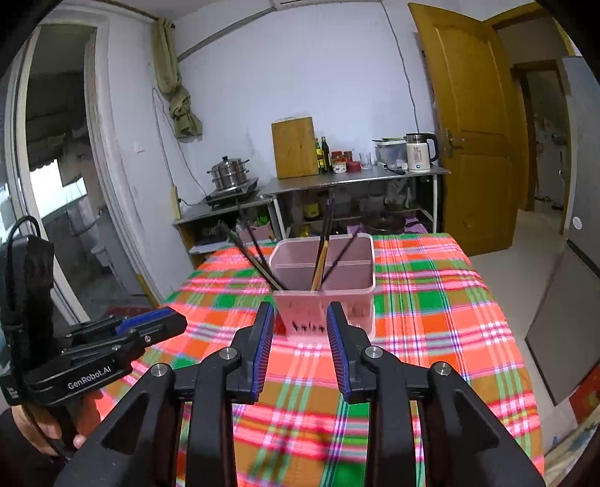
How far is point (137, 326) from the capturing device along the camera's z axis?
0.437 feet

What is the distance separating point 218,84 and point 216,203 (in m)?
1.023

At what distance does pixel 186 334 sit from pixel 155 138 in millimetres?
1476

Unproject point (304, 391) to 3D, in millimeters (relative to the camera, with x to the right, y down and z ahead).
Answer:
(8, 193, 275)

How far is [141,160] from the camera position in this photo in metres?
1.139

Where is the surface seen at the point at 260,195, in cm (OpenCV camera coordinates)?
(-23.0, -33.8, 136.1)

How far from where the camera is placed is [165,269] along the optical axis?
140.0 centimetres

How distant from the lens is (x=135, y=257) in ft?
4.090

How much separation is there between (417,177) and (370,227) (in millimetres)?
576

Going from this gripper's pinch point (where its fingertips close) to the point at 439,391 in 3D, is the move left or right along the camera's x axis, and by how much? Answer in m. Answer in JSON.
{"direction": "right", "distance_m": 0.043}

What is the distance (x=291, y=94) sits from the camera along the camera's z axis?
143.7 centimetres

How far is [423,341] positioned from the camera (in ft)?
0.966

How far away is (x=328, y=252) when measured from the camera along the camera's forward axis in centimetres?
36.6

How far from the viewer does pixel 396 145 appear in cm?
130.9

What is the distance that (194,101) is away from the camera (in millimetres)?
1469

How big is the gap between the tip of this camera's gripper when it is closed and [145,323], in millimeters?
118

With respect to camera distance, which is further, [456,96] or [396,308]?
[456,96]

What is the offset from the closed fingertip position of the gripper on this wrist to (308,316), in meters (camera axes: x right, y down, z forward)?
(0.013, 0.059, 0.199)

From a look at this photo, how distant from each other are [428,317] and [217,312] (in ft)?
1.347

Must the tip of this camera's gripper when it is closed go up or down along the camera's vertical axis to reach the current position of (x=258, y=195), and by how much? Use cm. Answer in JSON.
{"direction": "up", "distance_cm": 37.6}

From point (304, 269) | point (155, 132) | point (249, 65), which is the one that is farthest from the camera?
point (249, 65)

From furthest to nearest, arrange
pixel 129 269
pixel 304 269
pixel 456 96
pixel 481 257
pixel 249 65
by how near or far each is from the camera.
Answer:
1. pixel 129 269
2. pixel 481 257
3. pixel 249 65
4. pixel 456 96
5. pixel 304 269

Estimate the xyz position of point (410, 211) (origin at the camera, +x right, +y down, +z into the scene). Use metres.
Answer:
(0.818, -0.292, 1.528)

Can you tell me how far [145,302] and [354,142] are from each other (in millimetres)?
2285

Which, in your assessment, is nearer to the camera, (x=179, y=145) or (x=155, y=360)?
(x=155, y=360)

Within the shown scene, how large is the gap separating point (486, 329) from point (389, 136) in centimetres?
163.3

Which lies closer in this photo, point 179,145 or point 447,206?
point 447,206
